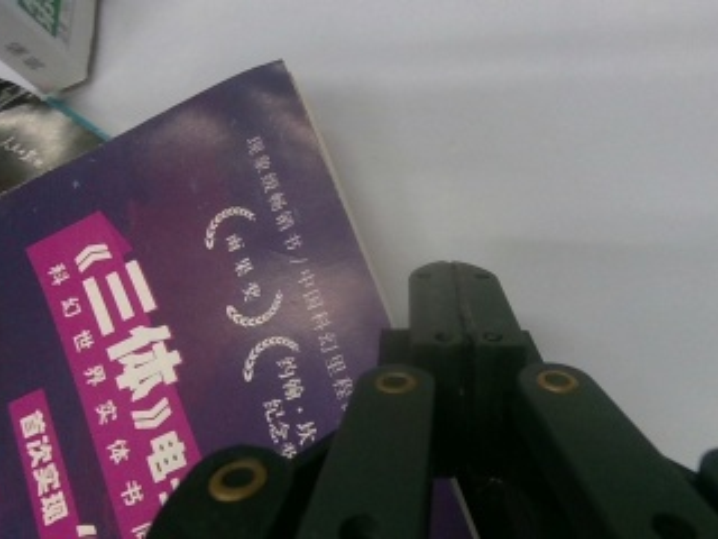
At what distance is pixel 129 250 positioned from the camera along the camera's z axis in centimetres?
12.6

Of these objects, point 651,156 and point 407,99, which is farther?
point 407,99

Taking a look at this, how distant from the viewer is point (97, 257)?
128 mm

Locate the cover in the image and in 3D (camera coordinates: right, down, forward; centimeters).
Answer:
[153, 337], at (-4.8, 1.6, 11.9)

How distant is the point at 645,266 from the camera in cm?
10.9

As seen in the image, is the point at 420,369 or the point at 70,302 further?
the point at 70,302

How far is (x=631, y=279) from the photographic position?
0.11 m

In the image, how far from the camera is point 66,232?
132mm

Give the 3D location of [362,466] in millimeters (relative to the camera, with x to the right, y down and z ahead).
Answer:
(0, 22, 55)

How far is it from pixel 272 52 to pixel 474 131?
0.07 metres

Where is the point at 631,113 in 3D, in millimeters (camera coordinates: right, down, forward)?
(70, -40, 119)

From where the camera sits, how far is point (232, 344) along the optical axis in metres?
0.11

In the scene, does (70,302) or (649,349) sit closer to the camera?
(649,349)

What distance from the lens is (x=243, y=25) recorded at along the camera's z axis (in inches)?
6.62

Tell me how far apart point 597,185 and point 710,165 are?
26 mm

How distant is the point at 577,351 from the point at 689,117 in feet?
0.22

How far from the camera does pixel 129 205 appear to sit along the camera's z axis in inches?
5.06

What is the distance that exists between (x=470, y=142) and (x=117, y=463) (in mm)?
116
